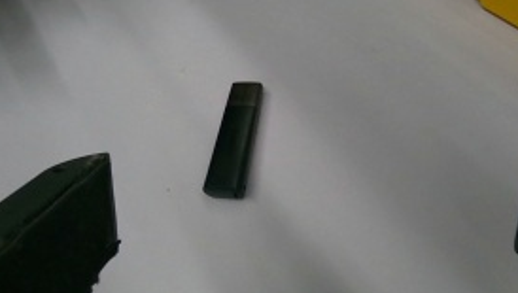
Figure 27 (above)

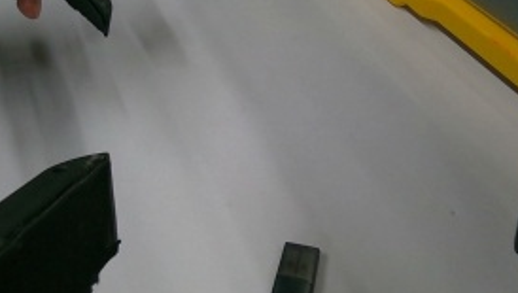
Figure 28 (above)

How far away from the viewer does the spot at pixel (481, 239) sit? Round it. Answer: 17 cm
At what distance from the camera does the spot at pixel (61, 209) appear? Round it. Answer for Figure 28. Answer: 7 cm
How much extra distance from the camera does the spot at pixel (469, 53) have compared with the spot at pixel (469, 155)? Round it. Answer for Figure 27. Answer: 3 cm
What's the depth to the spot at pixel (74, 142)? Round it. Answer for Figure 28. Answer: 25 cm
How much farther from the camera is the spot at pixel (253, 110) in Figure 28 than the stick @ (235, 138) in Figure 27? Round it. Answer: 5 cm
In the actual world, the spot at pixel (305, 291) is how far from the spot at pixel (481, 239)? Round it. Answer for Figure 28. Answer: 8 cm
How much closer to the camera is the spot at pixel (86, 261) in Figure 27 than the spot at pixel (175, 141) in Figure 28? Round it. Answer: 16 cm
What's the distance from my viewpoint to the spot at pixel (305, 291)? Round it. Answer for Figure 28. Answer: 17 cm
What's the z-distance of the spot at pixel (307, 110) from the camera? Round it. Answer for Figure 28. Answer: 23 cm
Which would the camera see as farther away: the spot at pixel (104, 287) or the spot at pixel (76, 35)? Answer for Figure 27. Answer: the spot at pixel (76, 35)
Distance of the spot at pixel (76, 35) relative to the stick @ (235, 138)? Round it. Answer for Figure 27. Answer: 15 cm
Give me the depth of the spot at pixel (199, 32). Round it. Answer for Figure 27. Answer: 25 cm
